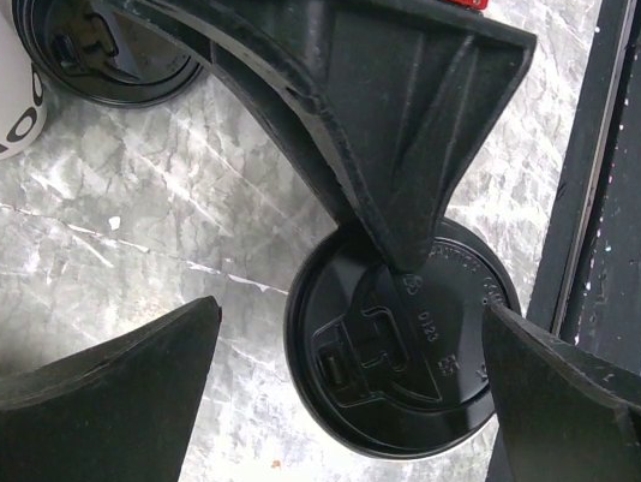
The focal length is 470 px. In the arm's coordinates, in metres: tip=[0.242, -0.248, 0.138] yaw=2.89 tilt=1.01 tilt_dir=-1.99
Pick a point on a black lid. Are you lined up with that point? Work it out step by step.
Black lid: at (93, 49)
Going straight down, the gripper lands at: (344, 313)
Gap right in the picture ≈ -0.115 m
Gap up in the picture ≈ 0.134 m
Picture right, in the arm's axes = (cos(yaw), sin(yaw)) = (cos(2.89), sin(2.89)) = (-0.969, 0.249)
Picture up, in the arm's axes = (-sin(yaw), cos(yaw)) = (-0.249, -0.969)
Move = gap right × picture right + gap up × picture up = -0.115 × (-0.969, 0.249) + 0.134 × (-0.249, -0.969) = (0.078, -0.158) m
Target = tip + move = (0.242, -0.248) + (0.078, -0.158) = (0.320, -0.406) m
Length of the move = √(0.078² + (-0.158)²) = 0.176 m
Lined up (within 0.02 m)? 0.176 ≥ 0.02, so no
